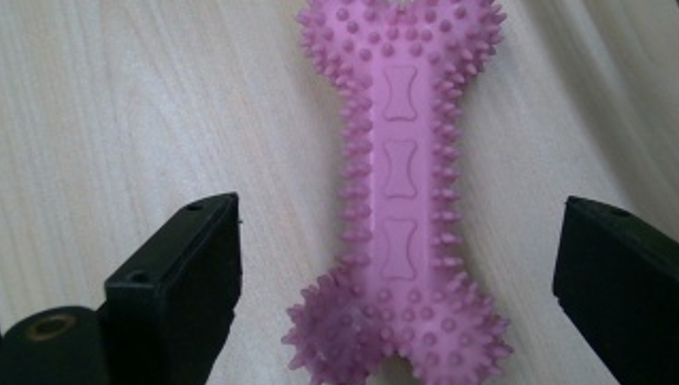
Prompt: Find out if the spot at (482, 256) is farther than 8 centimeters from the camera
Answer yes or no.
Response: yes

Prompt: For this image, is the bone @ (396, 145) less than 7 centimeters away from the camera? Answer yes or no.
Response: no

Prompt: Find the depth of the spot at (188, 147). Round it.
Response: 16 centimeters

